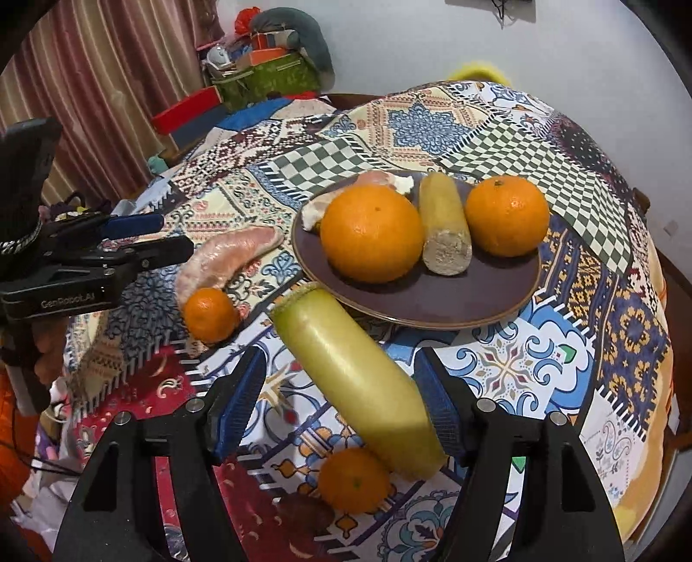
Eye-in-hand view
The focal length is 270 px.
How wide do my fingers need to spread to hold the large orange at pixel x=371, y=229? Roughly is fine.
That'd be about 6 cm.
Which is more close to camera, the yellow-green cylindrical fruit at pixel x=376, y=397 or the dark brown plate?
The yellow-green cylindrical fruit is closer to the camera.
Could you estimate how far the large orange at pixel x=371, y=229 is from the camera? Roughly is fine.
Depth: 14 cm.
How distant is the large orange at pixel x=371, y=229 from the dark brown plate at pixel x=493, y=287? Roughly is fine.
It comes to 9 cm.
